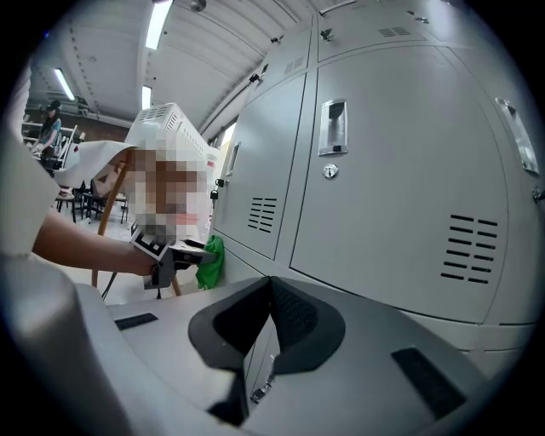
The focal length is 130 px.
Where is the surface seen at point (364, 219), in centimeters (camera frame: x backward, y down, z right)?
(-12.4, 0.3, 10.2)

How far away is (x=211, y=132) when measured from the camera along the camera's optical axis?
2.744m

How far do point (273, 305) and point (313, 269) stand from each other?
3.20 inches

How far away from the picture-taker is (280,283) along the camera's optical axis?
95mm

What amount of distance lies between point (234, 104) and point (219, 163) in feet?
4.270

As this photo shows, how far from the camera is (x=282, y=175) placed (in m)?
0.217

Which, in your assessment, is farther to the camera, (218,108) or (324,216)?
(218,108)

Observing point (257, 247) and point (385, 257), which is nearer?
point (385, 257)

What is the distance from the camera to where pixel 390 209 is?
0.350ft

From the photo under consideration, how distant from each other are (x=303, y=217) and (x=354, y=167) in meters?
0.094

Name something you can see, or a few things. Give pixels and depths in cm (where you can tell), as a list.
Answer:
- cloth [212, 266]: 29.3 cm
- locker doors [400, 171]

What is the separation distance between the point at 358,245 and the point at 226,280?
30.5 centimetres

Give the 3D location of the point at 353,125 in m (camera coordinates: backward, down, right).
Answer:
(-0.138, -0.127, 0.113)

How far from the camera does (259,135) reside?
28.8 centimetres

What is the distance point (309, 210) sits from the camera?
17.3 centimetres

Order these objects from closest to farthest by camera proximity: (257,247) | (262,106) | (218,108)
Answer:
(257,247), (262,106), (218,108)

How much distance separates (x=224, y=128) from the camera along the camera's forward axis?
8.501 feet

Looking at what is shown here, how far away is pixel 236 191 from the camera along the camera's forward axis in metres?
0.317
